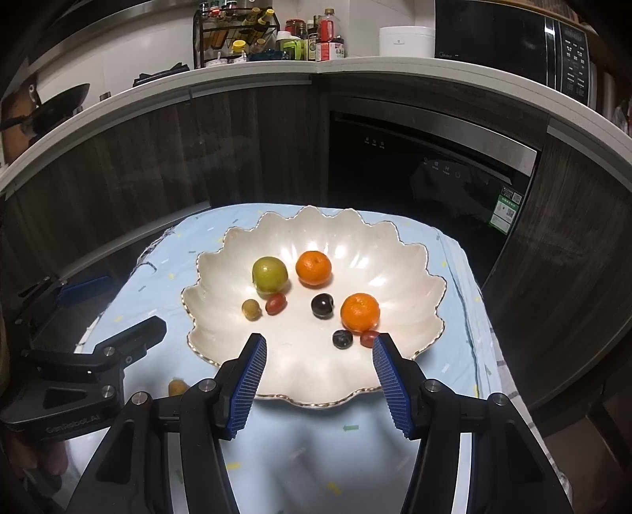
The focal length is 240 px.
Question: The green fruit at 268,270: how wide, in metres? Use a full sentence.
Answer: The physical width of the green fruit at 268,270 comes out to 0.043 m.

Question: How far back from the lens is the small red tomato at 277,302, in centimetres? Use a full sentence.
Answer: The depth of the small red tomato at 277,302 is 28.4 cm.

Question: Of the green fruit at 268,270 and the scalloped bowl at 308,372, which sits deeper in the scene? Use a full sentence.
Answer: Of the green fruit at 268,270 and the scalloped bowl at 308,372, the camera is farther from the green fruit.

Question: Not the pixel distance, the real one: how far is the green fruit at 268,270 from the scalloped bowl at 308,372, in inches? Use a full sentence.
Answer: The distance from the green fruit at 268,270 to the scalloped bowl at 308,372 is 5.0 in.

